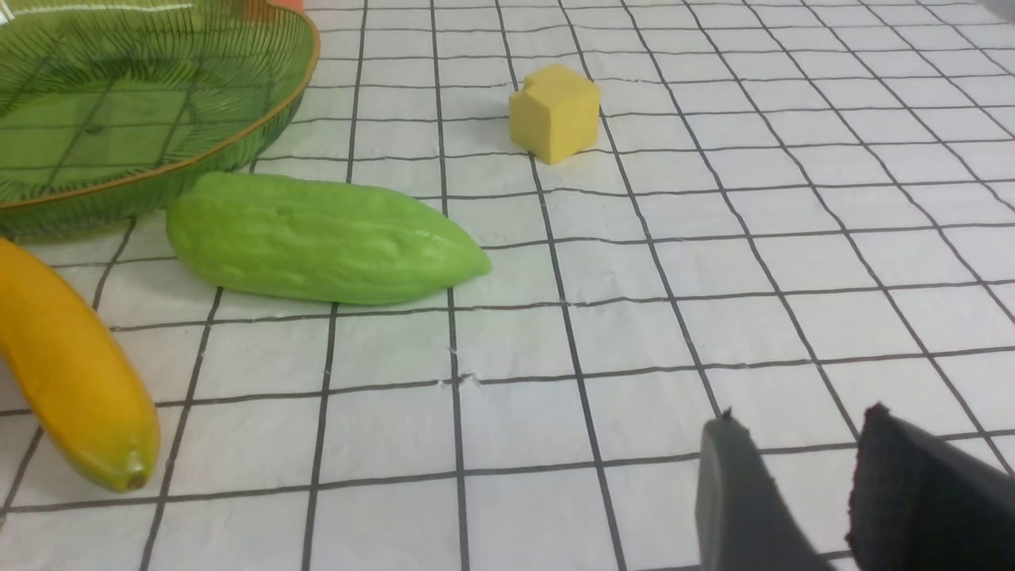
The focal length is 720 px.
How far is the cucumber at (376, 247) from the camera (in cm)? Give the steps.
True span ≈ 13.1 cm
Edges: (166, 222), (491, 262)
Apparent span = √((491 - 166)² + (262 - 222)²) = 327 px
Depth = focal length · true span / apparent span = 720 · 13.1 / 327 = 28.8 cm
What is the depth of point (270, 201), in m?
0.281
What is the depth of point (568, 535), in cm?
22.9
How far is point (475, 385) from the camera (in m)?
0.273
